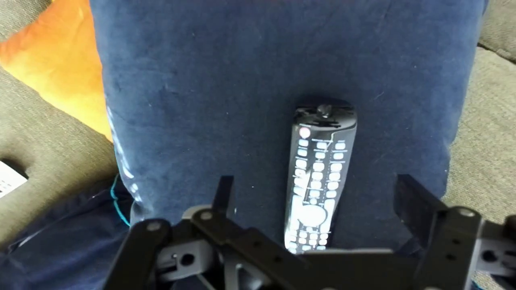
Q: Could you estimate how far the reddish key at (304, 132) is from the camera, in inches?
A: 9.0 in
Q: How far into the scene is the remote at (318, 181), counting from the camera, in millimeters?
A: 248 mm
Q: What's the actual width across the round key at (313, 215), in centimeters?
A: 2.3 cm
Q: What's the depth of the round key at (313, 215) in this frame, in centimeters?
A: 27.0 cm
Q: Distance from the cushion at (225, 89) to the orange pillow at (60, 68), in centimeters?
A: 23.3 cm
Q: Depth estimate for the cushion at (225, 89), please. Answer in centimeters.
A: 24.6 cm
